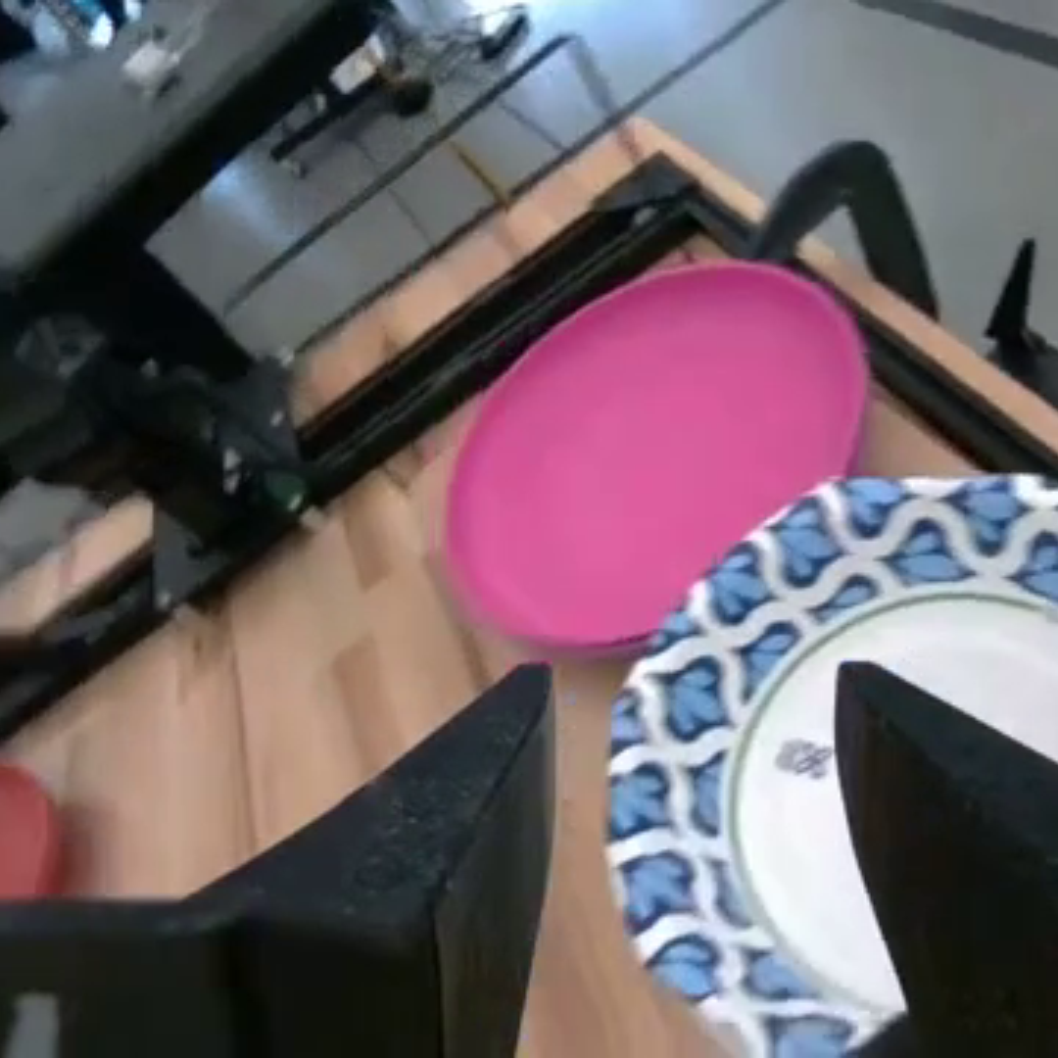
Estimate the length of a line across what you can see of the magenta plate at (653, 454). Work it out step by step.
True size: about 20.0 cm
Opposite edges: (458, 598), (830, 292)
Size in pixels = sqrt((830 - 458)^2 + (598 - 292)^2) = 482 px
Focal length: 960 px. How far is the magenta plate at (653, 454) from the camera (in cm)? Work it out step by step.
Depth = focal length * true size / size in pixels = 960 * 20.0 / 482 = 39.8 cm
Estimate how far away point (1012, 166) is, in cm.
181.8
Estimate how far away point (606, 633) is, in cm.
35.7
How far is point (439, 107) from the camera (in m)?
3.315
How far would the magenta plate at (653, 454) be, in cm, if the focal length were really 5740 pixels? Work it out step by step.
Depth = focal length * true size / size in pixels = 5740 * 20.0 / 482 = 238.2 cm
